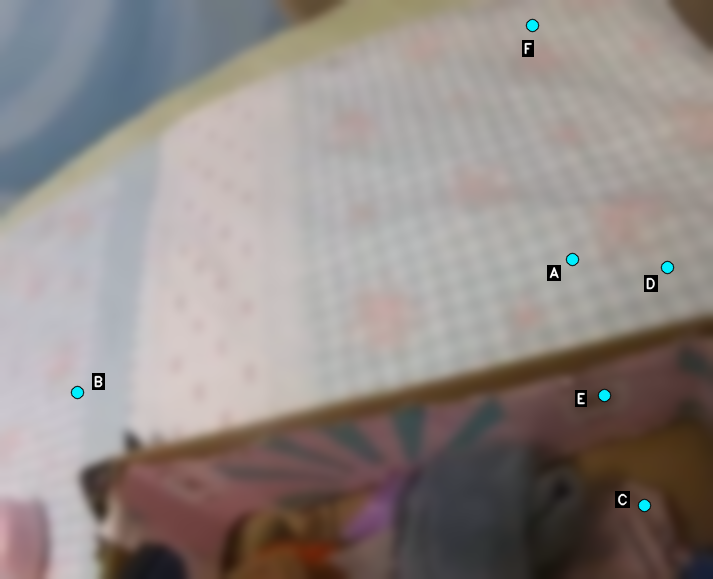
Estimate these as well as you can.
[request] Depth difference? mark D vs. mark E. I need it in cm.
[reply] About 7.7 centimetres further away.
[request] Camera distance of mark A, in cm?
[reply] I'd say 33.0 centimetres.
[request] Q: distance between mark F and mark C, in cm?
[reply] Around 40.7 centimetres, point to point.
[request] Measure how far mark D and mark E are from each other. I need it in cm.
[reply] Looks like 12.0 centimetres.
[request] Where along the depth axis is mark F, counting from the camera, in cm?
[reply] Roughly 46.6 centimetres.
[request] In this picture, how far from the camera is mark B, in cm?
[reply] Around 47.5 centimetres.
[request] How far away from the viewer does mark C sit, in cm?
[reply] Somewhere near 21.9 centimetres.
